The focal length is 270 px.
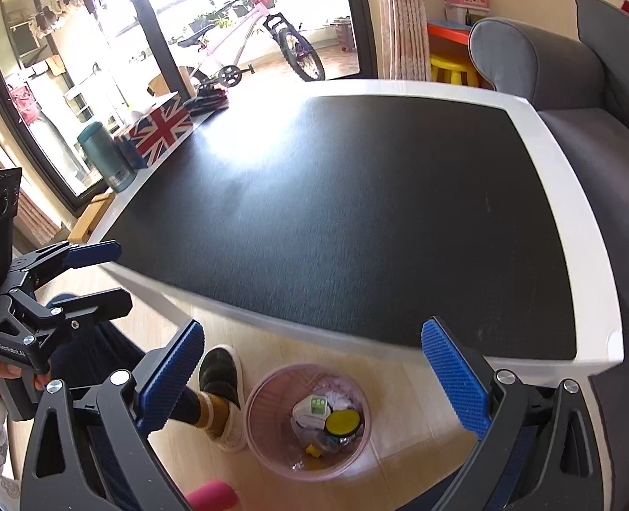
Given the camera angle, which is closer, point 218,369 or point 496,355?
point 496,355

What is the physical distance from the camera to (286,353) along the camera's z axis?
659mm

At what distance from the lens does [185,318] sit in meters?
0.73

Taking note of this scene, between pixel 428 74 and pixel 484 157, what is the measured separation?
1.20 meters

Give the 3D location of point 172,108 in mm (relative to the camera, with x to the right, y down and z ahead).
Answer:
(-314, -325, 473)

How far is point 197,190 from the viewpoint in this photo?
1.197 feet

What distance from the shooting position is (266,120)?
454 millimetres

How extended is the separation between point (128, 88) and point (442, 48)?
3.07 meters

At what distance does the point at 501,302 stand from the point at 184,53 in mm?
1869

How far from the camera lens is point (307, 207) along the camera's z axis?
11.53 inches

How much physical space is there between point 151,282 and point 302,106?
1.324 feet

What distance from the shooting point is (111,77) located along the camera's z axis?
1825mm

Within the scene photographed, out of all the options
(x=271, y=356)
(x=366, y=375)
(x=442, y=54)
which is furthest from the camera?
(x=442, y=54)

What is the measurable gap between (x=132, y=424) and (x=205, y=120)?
25.42 inches

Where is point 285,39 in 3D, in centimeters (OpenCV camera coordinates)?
(-17.9, -134.6, 127.8)

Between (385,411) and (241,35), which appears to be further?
(241,35)

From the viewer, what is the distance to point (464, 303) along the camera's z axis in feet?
0.64

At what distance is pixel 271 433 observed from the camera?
1.467 feet

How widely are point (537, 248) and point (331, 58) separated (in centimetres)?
257.1

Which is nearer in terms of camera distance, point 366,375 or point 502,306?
point 502,306

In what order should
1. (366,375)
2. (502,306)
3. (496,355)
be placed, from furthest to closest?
(366,375), (502,306), (496,355)

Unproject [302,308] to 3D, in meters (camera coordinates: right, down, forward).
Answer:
(-0.010, 0.045, 0.225)

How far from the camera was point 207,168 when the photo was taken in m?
0.40
